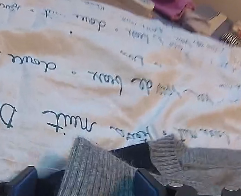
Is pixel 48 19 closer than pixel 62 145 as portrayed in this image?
No

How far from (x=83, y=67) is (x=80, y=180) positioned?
151 millimetres

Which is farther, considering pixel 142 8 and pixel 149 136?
pixel 142 8

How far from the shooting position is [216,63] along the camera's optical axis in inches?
18.10

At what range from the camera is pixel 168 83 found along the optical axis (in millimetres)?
315

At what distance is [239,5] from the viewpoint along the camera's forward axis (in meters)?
1.686

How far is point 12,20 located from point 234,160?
11.82 inches

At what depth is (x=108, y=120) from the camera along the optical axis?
22.5 centimetres

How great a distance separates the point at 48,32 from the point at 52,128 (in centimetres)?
13.5

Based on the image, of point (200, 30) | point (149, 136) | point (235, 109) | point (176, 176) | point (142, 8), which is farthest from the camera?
point (200, 30)

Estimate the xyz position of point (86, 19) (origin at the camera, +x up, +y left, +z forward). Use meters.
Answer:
(0.111, 0.045, 0.349)

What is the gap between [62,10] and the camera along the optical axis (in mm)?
341

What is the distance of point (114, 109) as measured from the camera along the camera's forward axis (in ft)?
0.781

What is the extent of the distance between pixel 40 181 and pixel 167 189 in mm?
79

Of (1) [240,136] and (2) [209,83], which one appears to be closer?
(1) [240,136]

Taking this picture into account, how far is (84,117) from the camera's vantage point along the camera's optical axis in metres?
0.214

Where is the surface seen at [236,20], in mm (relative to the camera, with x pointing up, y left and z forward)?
(586, -885, 1733)

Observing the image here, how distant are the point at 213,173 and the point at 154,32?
0.910ft

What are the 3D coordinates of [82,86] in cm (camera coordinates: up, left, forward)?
(1.1, 3.6, 24.1)

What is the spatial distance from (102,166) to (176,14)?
0.693 m

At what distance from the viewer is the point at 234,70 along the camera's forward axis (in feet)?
1.541

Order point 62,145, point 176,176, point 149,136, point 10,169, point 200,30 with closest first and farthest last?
point 10,169
point 62,145
point 176,176
point 149,136
point 200,30

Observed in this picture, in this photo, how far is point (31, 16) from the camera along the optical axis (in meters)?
0.294
